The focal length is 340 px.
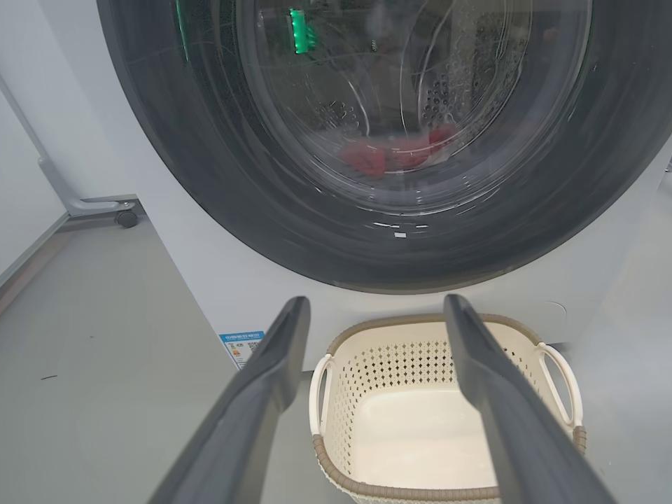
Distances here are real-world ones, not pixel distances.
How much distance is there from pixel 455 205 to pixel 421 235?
0.155 feet

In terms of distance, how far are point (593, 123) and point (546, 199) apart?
0.076 meters

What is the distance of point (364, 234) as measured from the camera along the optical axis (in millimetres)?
363

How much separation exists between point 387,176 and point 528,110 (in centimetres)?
15.2

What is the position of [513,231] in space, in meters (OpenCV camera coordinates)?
(0.183, -0.022, 0.337)

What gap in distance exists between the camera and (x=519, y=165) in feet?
1.054

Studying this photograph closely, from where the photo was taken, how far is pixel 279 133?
0.335m

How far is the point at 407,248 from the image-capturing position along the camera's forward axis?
36.3cm

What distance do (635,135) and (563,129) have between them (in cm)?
5.9

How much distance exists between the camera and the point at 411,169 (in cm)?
37.0

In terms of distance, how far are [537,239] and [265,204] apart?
27.9cm

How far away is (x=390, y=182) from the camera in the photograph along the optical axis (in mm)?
373

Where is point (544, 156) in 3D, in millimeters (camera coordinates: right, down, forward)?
(197, -91, 307)

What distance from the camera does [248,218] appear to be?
1.139 ft

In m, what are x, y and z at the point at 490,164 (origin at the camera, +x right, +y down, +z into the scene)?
(0.160, -0.091, 0.343)

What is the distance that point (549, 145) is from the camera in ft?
0.990

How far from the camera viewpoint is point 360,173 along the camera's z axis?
37.4 cm

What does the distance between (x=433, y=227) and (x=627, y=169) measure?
18.4 centimetres
